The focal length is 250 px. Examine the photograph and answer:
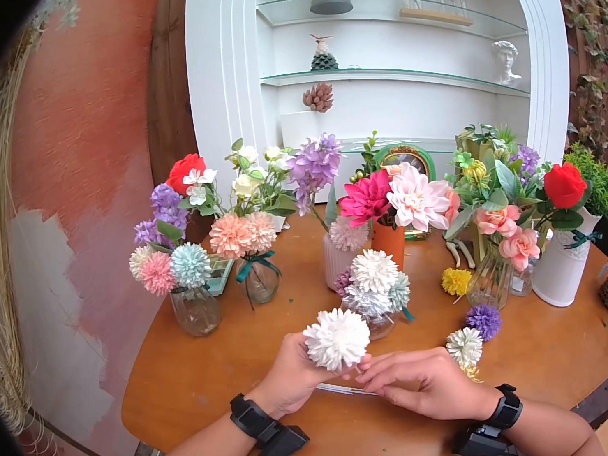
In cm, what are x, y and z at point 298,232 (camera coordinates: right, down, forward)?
(-1.5, 1.2, 70.0)

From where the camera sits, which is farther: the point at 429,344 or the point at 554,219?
the point at 429,344

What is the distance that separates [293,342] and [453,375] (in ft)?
0.573

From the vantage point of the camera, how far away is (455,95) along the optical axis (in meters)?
0.595

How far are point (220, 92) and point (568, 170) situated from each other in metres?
0.669

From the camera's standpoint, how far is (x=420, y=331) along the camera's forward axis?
35.5cm

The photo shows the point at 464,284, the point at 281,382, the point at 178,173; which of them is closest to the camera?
the point at 281,382

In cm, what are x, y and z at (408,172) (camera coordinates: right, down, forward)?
(14.2, -7.7, 31.9)

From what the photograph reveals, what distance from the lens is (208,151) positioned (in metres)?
0.594

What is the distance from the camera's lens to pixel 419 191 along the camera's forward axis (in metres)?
0.326

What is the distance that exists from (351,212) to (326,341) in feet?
0.656

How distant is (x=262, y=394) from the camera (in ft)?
0.762

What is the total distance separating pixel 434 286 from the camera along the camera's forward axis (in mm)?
444

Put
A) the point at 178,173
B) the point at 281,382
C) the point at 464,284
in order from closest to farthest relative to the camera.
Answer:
the point at 281,382
the point at 178,173
the point at 464,284

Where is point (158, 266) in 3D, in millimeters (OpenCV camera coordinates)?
(-212, 52, 320)

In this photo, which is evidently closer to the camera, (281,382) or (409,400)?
(409,400)

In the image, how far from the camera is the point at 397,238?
0.418 m

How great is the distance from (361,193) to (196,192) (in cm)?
24.1

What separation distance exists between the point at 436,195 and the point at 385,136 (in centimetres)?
40.8

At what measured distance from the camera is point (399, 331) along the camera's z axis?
0.365 metres

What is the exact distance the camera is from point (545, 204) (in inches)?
8.87

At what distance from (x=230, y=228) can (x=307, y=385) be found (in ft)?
0.768
